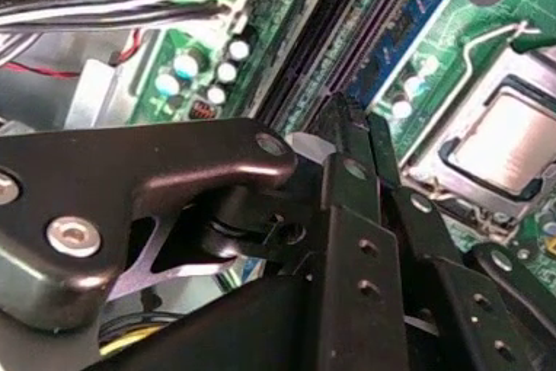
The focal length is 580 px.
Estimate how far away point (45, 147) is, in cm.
8.6
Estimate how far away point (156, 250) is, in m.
0.104
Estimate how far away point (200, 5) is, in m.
0.150
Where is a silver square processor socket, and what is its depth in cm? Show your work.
Location: (517, 138)
Opposite edges: (486, 181), (538, 104)
Size in pixels = sqrt((538 - 486)^2 + (181 - 104)^2) = 93 px
Physical size ≈ 3.2 cm
Depth = focal length * physical size / size in pixels = 580 * 3.2 / 93 = 20.0 cm
